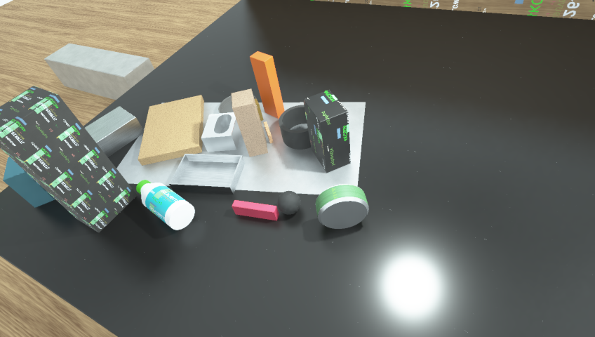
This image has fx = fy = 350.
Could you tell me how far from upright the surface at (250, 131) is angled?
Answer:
0 deg.
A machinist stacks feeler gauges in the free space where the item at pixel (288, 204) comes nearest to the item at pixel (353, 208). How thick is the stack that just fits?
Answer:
0.04 m.
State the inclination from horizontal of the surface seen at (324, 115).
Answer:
1 deg.
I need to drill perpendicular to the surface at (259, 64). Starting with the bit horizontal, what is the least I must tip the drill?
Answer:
0 deg.
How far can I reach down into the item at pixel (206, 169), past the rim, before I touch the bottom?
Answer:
0.02 m.
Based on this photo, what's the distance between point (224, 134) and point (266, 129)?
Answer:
0.09 m.
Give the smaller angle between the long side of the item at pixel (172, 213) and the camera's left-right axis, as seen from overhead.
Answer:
39 deg.
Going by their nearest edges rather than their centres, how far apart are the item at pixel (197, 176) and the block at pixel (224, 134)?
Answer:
0.03 m.
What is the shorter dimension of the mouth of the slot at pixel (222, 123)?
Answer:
0.03 m.
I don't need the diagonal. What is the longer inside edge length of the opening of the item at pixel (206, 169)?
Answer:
0.13 m.
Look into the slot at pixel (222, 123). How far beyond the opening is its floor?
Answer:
0.03 m.
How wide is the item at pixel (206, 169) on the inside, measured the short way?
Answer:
0.08 m.
